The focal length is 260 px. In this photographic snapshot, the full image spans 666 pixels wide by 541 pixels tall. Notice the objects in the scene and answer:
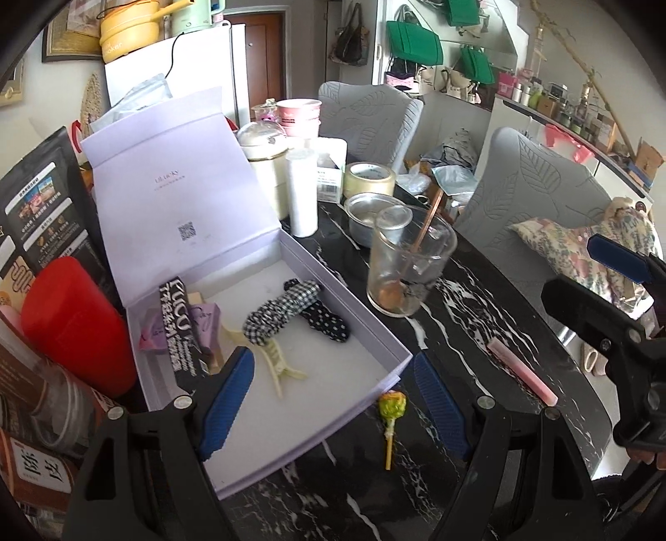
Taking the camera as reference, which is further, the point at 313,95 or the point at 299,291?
the point at 313,95

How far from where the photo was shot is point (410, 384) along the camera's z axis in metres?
0.246

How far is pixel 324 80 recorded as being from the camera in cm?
227.2

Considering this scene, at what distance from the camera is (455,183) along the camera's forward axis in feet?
5.047

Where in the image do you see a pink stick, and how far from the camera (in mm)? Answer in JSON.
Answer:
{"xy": [522, 368], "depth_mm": 236}

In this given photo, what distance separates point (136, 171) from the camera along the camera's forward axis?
0.248 m

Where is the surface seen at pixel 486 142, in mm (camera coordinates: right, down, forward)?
(1032, -931, 1290)

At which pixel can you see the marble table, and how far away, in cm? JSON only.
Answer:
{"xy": [458, 291], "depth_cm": 33.2}

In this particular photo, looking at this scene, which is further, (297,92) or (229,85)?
(297,92)

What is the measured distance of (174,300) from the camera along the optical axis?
21.2 cm

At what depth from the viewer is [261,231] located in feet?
0.998

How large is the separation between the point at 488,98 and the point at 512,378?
2682mm

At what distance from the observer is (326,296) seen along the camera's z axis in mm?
290

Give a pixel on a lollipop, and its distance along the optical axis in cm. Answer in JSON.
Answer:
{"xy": [391, 409], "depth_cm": 20.8}

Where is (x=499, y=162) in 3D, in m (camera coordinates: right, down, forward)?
(0.386, -0.276, 0.447)

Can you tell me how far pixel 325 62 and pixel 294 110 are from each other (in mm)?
2783

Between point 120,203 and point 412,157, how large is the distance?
2325mm

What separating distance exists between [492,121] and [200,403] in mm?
1890

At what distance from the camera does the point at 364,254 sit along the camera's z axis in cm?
37.5

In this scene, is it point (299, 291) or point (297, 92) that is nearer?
point (299, 291)

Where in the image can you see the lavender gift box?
(333, 408)
